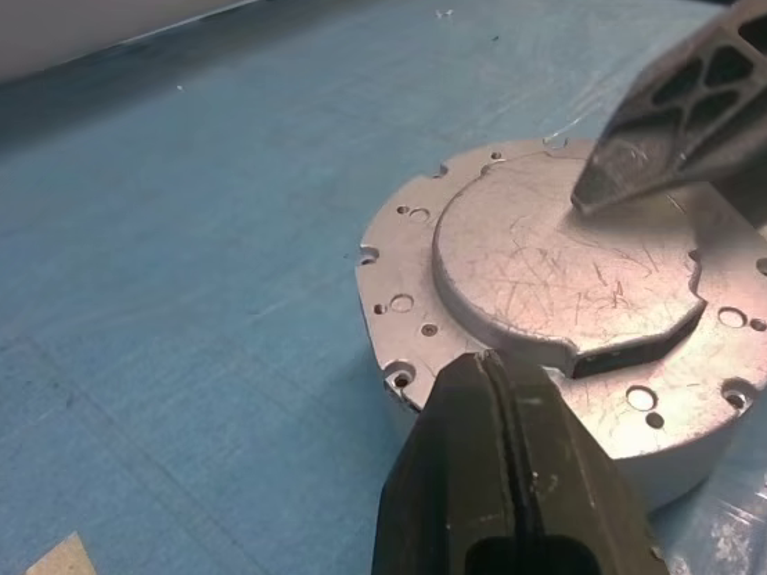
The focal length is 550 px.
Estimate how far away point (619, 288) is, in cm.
10.8
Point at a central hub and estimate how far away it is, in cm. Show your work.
Location: (551, 286)
Edge pixels: (440, 218), (699, 313)
Size in the image = √((699 − 440)² + (313 − 218)²) = 276 px
Actual size ≈ 5.8 cm
Depth = focal length × actual size ÷ size in the image = 550 × 5.8 ÷ 276 = 11.6 cm
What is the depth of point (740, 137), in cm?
10.3
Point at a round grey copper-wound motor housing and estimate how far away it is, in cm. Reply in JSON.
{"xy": [650, 308], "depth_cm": 10.5}
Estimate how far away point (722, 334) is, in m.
0.105
